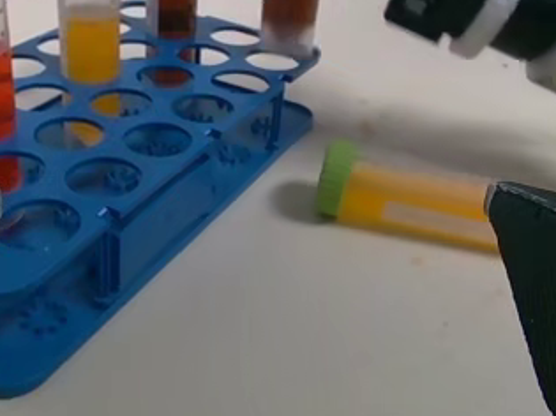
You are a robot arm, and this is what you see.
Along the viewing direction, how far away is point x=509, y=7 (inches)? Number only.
11.5
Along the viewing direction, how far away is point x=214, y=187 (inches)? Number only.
12.4
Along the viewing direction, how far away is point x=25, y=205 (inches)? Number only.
9.1
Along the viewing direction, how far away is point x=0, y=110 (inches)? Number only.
10.1
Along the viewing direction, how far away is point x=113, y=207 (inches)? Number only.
9.3
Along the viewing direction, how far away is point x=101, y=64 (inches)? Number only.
12.2
